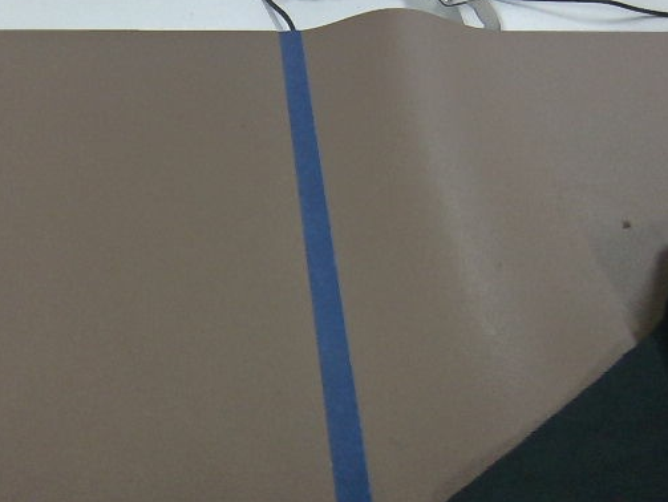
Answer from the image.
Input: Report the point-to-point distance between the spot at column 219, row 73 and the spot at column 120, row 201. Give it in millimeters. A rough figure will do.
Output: 77
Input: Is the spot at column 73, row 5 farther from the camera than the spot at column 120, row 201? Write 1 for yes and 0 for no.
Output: 1
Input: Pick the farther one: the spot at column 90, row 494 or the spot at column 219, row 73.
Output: spot at column 219, row 73
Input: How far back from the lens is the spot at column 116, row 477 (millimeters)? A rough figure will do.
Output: 169
